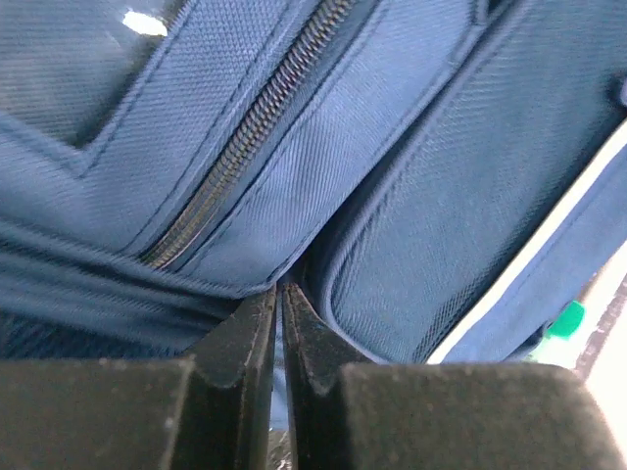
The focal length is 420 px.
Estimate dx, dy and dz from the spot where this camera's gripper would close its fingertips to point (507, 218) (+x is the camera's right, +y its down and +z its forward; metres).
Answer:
(0.093, -0.026, 0.031)

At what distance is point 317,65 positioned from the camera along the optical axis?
101 millimetres

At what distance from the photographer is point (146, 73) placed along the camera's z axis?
8.4 cm

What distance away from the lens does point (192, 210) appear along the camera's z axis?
0.335 feet

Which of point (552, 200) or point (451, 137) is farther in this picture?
point (552, 200)

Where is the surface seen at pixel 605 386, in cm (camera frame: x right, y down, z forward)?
(49.4, 25.7, 74.4)

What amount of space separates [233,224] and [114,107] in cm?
4.0

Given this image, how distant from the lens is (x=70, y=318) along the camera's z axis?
10.1 centimetres

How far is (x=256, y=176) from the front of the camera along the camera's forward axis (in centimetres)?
10.6

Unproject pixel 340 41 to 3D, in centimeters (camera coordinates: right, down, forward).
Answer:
(0.6, -4.6, 10.1)

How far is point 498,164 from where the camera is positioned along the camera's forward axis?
16.3 cm

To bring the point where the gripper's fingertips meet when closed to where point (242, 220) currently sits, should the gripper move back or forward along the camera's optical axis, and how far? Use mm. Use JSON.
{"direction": "back", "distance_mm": 39}

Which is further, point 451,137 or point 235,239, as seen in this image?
point 451,137

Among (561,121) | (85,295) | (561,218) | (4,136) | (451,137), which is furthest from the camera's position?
(561,218)

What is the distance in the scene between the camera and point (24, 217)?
85 millimetres

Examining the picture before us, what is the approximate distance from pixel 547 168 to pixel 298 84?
131mm

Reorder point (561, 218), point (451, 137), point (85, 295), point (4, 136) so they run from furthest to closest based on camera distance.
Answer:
point (561, 218) → point (451, 137) → point (85, 295) → point (4, 136)

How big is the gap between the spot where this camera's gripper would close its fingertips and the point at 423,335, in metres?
0.07

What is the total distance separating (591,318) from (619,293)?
178mm

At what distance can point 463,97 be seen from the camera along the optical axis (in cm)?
13.2

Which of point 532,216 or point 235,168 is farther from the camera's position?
point 532,216

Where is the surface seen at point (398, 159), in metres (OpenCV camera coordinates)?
(0.025, -0.023, 0.130)

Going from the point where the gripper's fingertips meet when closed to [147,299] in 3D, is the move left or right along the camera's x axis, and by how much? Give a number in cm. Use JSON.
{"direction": "left", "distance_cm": 3.1}

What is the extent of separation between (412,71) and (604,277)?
1.758 ft

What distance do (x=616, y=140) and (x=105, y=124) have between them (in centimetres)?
20.9

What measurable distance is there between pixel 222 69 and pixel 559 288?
0.21m

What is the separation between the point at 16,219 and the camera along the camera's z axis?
0.09m
